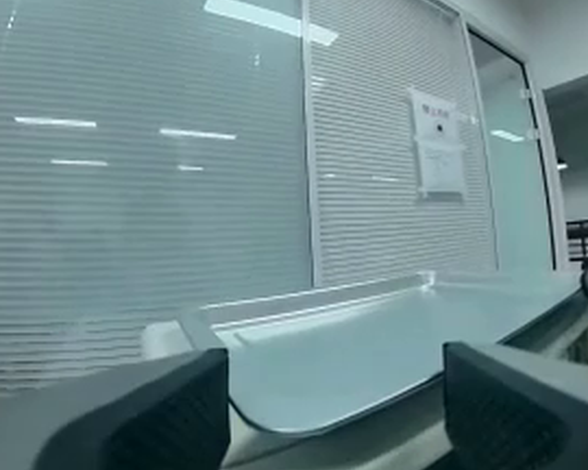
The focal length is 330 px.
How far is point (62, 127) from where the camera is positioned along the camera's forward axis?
2.307 feet

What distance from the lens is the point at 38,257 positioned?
68.6 cm

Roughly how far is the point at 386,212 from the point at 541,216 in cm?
147.6

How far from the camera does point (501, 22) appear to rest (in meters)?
1.754

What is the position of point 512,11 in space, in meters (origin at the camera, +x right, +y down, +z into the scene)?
(1.724, -1.728, 1.877)

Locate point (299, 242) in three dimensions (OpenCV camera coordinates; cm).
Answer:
(1.6, 2.4, 98.6)

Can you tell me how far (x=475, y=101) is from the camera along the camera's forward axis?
4.864 ft

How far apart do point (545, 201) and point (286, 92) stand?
2.006 meters

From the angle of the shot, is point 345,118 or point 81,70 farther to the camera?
point 345,118

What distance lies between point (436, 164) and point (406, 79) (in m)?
0.395

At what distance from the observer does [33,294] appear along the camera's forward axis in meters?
0.679

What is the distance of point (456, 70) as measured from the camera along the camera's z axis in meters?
1.431

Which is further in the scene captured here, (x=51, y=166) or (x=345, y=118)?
(x=345, y=118)

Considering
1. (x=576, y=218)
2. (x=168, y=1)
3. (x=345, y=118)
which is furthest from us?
(x=576, y=218)

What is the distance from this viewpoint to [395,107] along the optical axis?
1.201 meters

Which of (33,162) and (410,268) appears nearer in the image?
(33,162)

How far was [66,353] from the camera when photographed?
2.324 ft

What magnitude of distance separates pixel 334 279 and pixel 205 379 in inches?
38.28

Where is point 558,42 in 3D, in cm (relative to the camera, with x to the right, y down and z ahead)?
(197.1, -138.5, 171.8)

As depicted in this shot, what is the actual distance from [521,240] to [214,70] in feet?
6.054

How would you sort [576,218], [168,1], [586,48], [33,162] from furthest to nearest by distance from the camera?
[576,218]
[586,48]
[168,1]
[33,162]

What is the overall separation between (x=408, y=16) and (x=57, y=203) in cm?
158.6

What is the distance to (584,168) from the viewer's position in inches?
118.73
